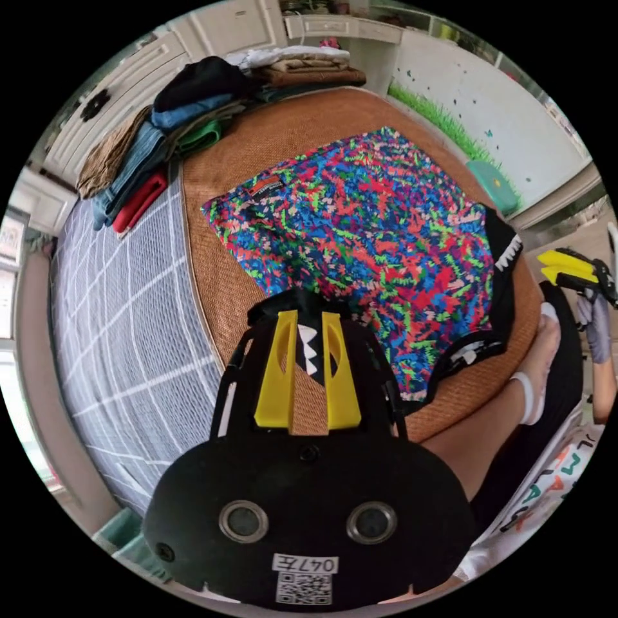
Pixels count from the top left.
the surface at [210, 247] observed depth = 17.7 inches.
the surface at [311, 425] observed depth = 14.7 inches.
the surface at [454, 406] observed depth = 13.2 inches.
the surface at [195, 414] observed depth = 16.2 inches.
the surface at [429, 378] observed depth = 12.9 inches.
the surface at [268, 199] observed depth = 17.0 inches.
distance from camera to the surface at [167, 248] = 18.5 inches.
